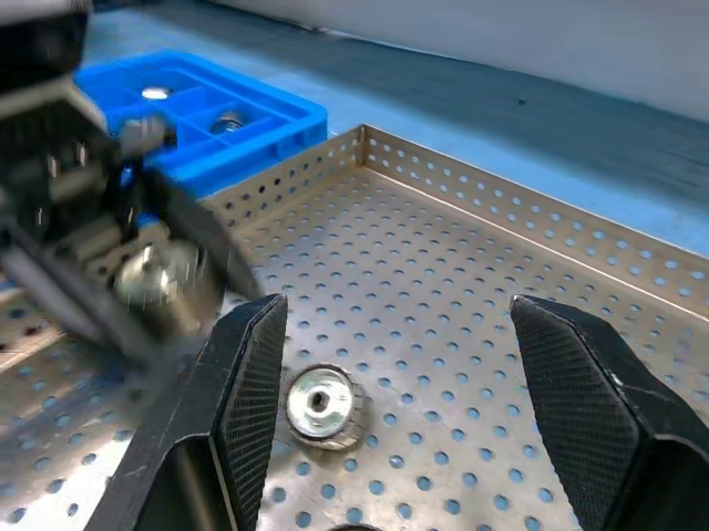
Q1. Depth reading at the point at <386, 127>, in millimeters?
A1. 463 mm.

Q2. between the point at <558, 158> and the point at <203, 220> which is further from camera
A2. The point at <558, 158>.

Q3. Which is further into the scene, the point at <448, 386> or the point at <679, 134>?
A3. The point at <679, 134>.

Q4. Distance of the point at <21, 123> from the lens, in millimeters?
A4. 146 mm.

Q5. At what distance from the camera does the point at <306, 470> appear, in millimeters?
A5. 199 mm.

